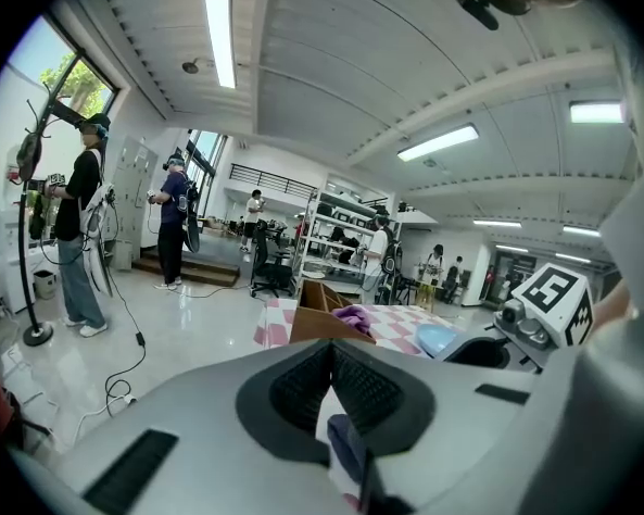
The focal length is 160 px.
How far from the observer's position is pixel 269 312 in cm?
47.3

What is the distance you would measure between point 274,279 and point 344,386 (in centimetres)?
264.4

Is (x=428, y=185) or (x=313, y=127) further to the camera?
(x=428, y=185)

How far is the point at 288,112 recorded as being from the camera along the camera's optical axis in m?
2.06

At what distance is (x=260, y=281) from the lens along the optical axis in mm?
2874

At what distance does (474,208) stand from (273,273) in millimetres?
4955

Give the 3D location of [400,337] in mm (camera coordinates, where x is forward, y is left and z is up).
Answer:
(454, -244, -253)

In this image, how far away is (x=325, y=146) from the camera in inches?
114.04

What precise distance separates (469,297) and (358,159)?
565.0cm

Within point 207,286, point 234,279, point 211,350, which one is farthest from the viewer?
point 234,279

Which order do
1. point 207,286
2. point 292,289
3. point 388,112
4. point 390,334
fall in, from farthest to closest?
1. point 292,289
2. point 207,286
3. point 388,112
4. point 390,334

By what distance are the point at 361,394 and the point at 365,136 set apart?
3137 millimetres

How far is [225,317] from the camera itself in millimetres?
1636

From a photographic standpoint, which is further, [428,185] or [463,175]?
[428,185]

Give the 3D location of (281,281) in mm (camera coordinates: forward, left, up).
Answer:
(3061, 765, -465)

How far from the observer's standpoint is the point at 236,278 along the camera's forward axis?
272.0 cm

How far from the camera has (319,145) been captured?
2903 mm

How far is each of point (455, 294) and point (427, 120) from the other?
5397 mm

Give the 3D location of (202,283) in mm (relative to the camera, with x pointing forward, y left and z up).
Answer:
(2246, 1867, -395)

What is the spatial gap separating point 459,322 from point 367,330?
426.1 centimetres

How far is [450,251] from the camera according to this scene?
185.29 inches

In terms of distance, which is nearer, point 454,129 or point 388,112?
point 454,129

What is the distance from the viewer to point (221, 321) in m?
1.55
